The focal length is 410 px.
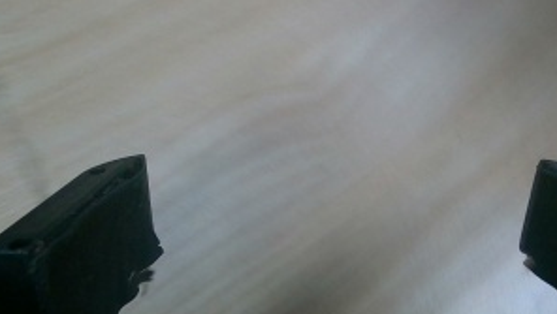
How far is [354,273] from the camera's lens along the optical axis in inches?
5.88

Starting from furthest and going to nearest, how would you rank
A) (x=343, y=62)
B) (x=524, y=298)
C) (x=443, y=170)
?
(x=343, y=62)
(x=443, y=170)
(x=524, y=298)

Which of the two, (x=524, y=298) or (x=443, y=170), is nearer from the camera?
(x=524, y=298)

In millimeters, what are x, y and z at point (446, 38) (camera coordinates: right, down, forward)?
(79, -55, 186)

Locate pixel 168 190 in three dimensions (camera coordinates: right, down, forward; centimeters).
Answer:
(-4.4, 1.4, 16.6)

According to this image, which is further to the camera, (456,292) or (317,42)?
(317,42)

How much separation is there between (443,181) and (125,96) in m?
0.14

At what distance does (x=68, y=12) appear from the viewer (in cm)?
20.6

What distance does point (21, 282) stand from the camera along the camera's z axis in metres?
0.06

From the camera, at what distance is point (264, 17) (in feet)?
0.65

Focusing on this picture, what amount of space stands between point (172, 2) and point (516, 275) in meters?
0.19

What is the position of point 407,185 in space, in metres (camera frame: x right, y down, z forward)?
(0.052, 0.011, 0.161)

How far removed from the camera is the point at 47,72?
0.632 feet

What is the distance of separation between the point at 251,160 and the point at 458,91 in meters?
0.10

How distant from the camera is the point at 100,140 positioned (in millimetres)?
177

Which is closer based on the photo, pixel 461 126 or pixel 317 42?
pixel 461 126

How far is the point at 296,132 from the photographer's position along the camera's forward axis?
17.3cm

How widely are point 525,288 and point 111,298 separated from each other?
139 mm

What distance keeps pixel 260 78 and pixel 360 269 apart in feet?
0.30

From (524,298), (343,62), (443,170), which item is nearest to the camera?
(524,298)

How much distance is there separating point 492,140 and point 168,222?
0.14m

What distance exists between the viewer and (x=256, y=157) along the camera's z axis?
17.0 centimetres

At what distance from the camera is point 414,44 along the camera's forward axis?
18.6 cm
